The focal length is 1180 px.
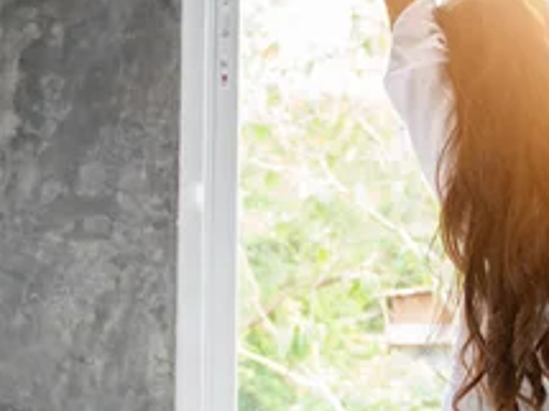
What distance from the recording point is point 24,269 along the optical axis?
2587mm

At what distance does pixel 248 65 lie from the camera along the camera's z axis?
106 inches

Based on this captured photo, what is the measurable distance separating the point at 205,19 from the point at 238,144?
0.93 ft

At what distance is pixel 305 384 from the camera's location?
8.70 feet

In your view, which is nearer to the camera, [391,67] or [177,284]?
[391,67]

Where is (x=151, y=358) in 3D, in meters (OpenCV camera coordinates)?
(-0.25, 0.32, 2.55)

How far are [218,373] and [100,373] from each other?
0.81ft

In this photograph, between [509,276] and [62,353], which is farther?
[62,353]

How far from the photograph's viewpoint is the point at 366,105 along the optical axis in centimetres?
266

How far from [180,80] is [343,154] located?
0.40 meters

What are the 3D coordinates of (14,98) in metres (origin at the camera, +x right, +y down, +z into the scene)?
(-0.55, -0.23, 2.61)

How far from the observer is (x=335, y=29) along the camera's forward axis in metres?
2.68

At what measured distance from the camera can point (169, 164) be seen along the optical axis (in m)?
2.57

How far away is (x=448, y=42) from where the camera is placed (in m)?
1.58

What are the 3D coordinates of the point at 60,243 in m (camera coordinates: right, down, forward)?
(-0.45, 0.08, 2.58)

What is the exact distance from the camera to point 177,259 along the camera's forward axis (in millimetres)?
2561

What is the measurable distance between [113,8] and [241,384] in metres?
0.86

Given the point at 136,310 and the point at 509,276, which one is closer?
the point at 509,276

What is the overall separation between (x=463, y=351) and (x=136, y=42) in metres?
1.33

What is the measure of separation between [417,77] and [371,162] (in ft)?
3.53

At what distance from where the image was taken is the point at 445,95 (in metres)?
1.57
